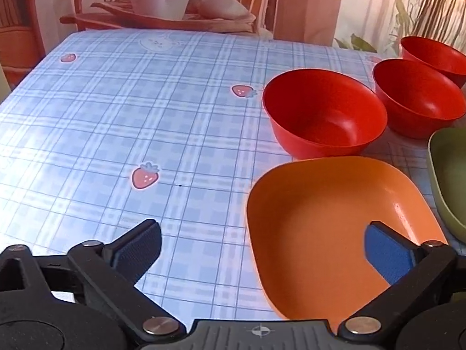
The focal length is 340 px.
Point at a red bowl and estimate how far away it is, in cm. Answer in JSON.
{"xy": [320, 113], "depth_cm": 35.9}
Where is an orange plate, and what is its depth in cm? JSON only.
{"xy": [309, 210], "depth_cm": 26.9}
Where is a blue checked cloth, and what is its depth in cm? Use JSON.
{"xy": [116, 113], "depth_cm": 35.4}
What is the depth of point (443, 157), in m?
0.32
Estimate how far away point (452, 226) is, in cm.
24.7
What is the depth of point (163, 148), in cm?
32.1
